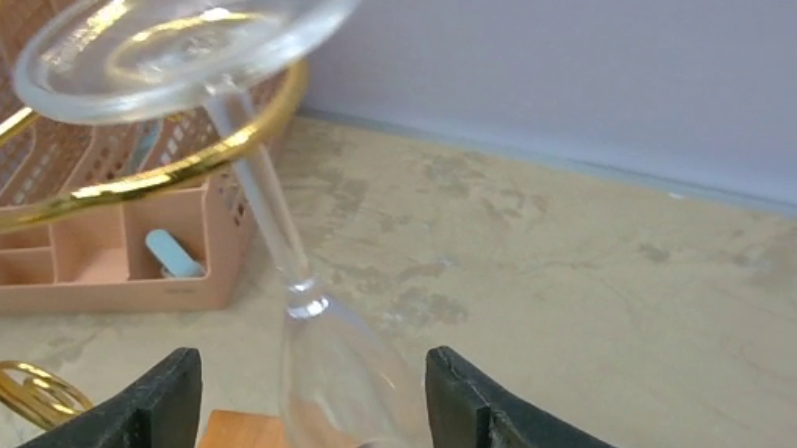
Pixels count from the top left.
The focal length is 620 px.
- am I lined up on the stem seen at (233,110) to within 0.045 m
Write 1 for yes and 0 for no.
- 0
